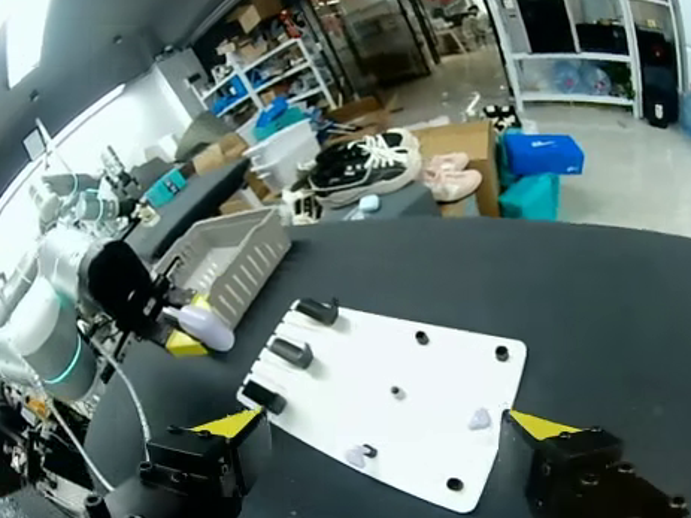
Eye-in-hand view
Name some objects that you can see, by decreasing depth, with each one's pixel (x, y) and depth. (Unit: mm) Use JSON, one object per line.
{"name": "cardboard box", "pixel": [232, 147], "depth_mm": 2043}
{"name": "white plastic bin", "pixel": [276, 160], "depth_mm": 1586}
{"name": "blue box", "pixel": [527, 154], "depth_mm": 1085}
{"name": "blue box", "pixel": [536, 196], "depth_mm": 1079}
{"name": "cardboard box", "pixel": [476, 139], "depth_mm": 1066}
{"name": "pink shoe", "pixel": [458, 161], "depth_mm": 929}
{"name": "pink shoe", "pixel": [445, 187], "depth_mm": 842}
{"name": "black sneaker", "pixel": [388, 161], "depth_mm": 742}
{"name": "gray plastic basket", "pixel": [227, 259], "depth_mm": 625}
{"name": "white plastic board", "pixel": [414, 408], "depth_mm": 267}

